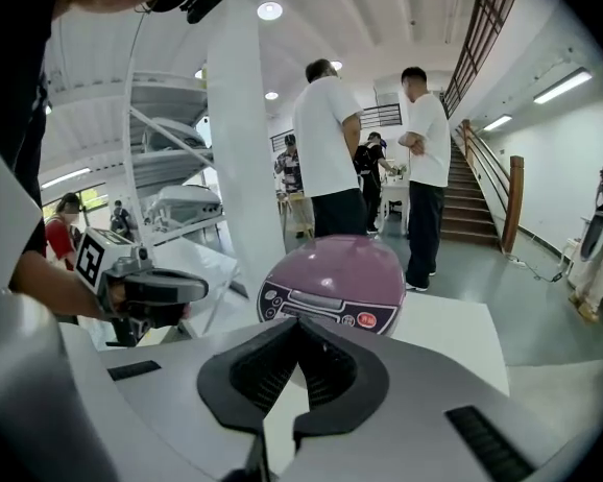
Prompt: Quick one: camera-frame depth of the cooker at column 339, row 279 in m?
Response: 0.244

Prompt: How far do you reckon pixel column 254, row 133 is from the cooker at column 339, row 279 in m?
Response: 0.845

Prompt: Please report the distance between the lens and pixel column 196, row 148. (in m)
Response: 0.733

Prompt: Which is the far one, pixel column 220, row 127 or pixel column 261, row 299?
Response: pixel column 220, row 127

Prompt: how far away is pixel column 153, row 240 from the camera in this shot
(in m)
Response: 0.600

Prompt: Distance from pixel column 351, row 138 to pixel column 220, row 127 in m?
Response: 0.672

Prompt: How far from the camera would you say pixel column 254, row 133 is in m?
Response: 0.715

